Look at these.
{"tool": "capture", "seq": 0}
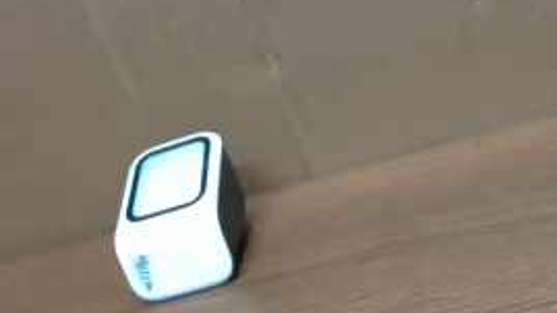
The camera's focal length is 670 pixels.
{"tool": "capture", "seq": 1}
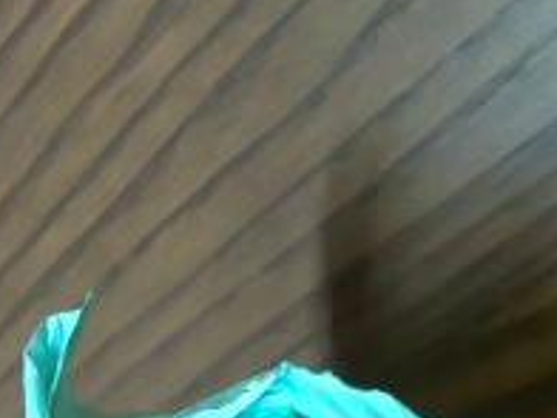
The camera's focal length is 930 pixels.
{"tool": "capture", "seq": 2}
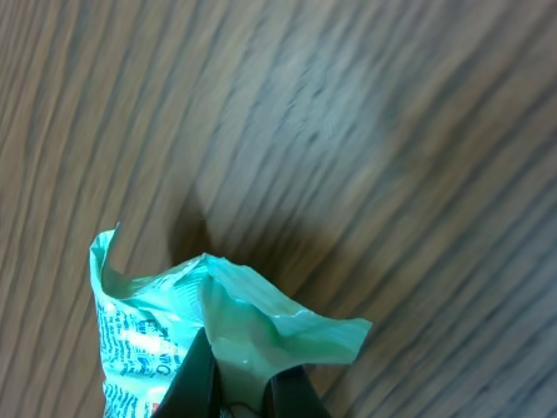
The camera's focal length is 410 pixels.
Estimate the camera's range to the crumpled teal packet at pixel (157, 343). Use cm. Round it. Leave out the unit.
10
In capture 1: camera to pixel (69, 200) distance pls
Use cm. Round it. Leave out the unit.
19
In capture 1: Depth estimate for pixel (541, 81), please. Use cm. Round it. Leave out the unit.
13
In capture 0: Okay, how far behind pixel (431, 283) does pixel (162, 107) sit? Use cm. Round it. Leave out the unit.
24
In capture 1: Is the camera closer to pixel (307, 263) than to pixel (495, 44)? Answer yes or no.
no
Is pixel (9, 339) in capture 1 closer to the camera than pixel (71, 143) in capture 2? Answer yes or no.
no
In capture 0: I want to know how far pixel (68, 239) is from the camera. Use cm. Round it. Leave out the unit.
77
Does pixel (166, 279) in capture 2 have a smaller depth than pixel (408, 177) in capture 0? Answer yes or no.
yes
